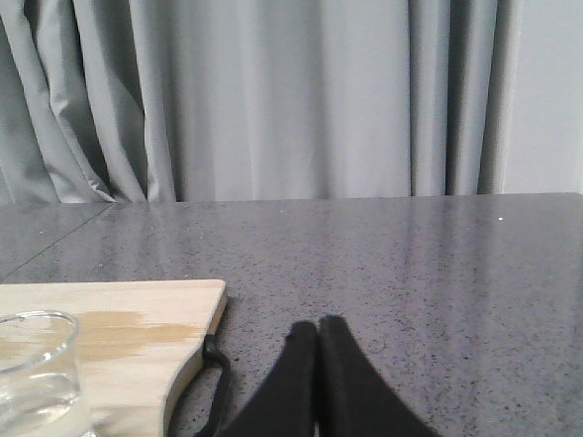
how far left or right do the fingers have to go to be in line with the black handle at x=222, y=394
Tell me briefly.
Maybe 53 mm left.

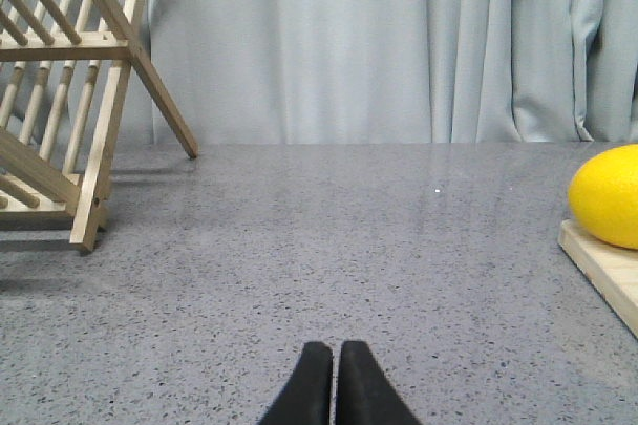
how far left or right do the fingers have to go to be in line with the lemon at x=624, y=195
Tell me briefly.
Maybe 172 mm right.

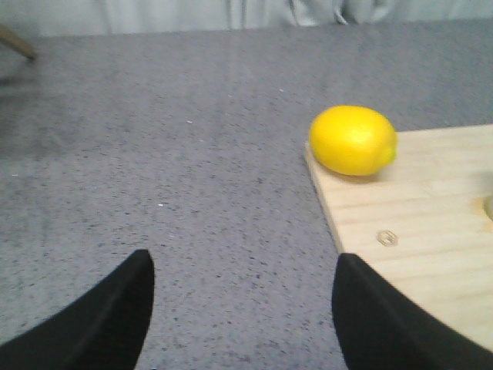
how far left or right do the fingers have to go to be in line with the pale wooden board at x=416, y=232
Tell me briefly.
Maybe 151 mm right.

